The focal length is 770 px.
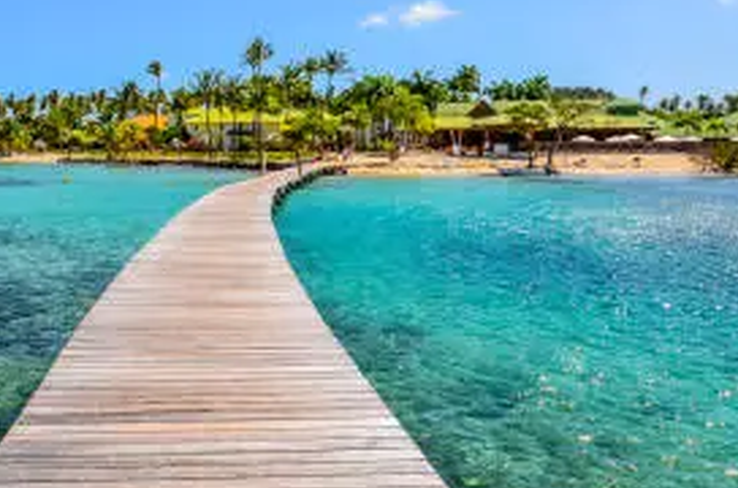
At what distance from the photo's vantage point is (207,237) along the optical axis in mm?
17113

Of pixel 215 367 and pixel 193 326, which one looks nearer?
pixel 215 367

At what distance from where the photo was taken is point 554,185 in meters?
57.2

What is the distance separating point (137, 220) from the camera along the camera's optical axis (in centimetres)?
3034

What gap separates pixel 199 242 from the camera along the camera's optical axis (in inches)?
640

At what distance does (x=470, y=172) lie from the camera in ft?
219

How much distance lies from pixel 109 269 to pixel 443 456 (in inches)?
491

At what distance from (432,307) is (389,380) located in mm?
5050

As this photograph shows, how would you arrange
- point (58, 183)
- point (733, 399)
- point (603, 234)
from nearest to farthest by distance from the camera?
point (733, 399) < point (603, 234) < point (58, 183)

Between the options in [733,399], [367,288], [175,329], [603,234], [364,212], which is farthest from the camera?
[364,212]

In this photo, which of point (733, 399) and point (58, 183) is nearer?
point (733, 399)

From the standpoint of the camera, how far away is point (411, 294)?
56.5 feet

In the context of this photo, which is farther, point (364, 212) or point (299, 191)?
point (299, 191)

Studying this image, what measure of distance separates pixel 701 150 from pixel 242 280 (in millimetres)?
80486

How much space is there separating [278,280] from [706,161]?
2896 inches

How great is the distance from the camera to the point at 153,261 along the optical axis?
1381 centimetres

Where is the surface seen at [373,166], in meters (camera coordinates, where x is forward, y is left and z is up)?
(68.53, 0.04, 6.80)

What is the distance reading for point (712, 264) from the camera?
23.3 metres

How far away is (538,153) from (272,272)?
245 ft

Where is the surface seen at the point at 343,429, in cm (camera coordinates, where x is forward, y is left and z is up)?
(638, 26, -145)

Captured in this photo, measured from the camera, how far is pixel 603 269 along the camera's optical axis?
21.7 meters

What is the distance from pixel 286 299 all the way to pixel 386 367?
1.75 meters

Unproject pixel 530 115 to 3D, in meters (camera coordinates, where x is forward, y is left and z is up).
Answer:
(74.13, -13.86, 11.90)
